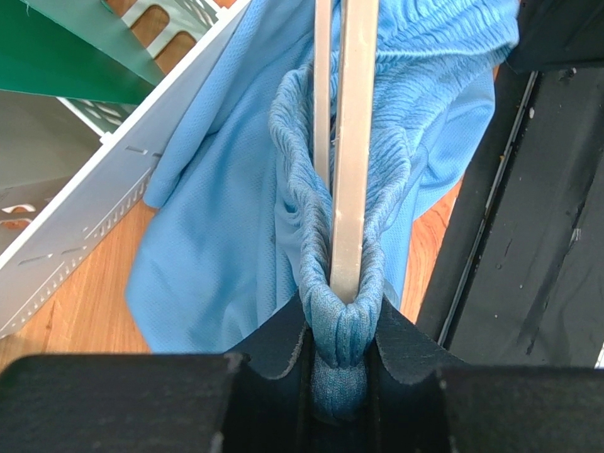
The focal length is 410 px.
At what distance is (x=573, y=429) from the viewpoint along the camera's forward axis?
0.03 meters

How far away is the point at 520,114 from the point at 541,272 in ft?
0.39

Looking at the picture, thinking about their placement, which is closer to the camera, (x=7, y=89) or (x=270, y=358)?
(x=270, y=358)

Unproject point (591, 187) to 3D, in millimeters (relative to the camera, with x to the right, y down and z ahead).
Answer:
(215, -29, 282)

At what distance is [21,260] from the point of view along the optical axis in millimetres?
221

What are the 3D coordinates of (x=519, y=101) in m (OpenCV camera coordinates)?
(0.160, -0.092, 0.286)

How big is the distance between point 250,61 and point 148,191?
0.11m

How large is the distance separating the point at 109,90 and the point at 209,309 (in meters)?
0.14

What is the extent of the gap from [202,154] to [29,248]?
0.11 meters

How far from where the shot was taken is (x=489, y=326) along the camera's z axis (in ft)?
0.97

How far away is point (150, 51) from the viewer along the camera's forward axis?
0.28 meters

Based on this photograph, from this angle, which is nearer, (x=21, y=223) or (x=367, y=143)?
(x=367, y=143)

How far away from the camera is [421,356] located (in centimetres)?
7.5

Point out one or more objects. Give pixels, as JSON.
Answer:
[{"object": "hanger bar", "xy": [352, 142]}]

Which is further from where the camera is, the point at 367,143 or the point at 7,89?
the point at 7,89

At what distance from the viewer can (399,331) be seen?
0.09 m

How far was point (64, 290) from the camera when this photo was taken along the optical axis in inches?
11.89

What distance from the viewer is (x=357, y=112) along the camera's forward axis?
0.09m
